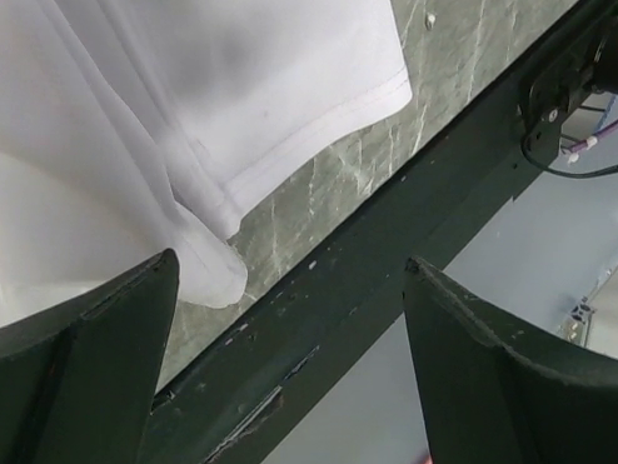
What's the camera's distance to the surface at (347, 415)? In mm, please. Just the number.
400
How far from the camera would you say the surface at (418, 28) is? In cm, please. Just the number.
25.3
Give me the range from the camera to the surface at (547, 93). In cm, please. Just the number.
35.2
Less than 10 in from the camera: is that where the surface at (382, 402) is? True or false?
false
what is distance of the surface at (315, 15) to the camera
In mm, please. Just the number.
210
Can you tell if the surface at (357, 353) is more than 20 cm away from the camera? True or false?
true
